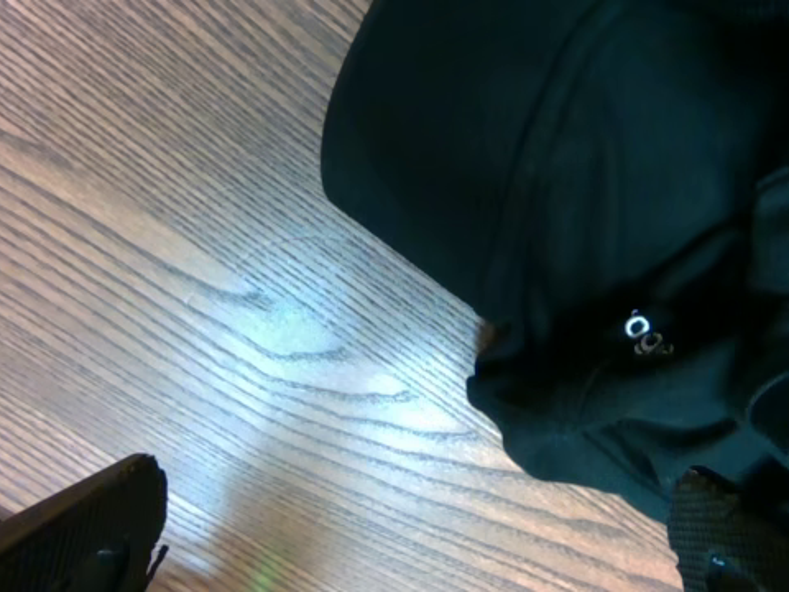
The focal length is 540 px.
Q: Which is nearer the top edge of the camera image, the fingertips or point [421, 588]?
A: the fingertips
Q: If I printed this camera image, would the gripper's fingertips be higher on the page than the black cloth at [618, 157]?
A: no
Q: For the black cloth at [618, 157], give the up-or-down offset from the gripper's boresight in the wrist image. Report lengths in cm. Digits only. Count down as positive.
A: -4.1
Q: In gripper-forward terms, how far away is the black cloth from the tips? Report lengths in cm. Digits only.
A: 8.5
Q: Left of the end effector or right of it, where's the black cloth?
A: right
